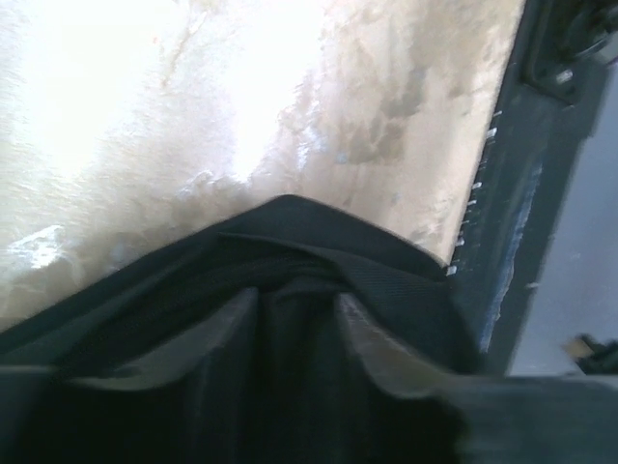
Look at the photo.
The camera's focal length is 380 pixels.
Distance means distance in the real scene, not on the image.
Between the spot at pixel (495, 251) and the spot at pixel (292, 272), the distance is 20 centimetres.
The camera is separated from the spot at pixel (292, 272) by 21 centimetres.
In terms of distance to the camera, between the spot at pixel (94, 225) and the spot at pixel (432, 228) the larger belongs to the spot at pixel (432, 228).
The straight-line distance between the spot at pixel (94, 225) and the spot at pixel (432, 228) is 23 centimetres.
